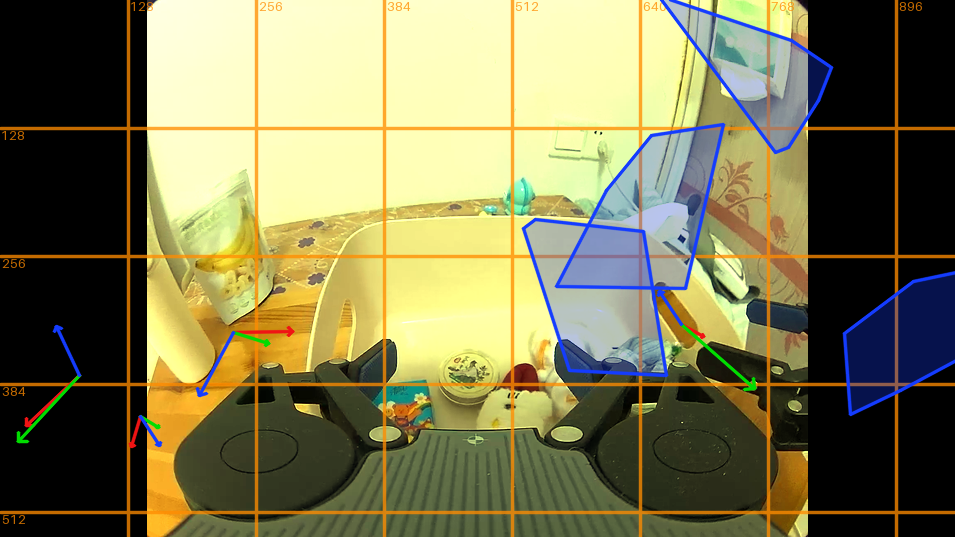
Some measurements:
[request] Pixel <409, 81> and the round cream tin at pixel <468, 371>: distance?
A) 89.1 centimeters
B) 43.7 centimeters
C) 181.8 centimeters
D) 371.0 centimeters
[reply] B)
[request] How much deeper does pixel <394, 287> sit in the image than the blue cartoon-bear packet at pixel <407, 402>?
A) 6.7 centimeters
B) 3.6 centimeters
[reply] A)
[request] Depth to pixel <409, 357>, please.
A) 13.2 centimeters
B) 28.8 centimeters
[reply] B)
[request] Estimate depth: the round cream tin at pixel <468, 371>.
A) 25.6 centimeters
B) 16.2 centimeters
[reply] A)
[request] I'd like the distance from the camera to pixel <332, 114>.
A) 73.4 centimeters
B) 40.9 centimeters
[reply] B)
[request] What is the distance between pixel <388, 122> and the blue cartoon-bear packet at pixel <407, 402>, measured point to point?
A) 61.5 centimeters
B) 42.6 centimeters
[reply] B)
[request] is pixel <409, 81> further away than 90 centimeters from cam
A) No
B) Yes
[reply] A)
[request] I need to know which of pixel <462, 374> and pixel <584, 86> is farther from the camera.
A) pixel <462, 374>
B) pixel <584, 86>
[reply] B)
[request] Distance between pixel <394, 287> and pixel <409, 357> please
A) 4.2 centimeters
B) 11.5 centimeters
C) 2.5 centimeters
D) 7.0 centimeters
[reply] D)
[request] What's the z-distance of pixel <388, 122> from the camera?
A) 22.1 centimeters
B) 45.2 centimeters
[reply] B)
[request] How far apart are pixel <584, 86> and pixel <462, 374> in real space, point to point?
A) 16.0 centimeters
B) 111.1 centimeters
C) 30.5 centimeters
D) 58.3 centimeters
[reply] D)
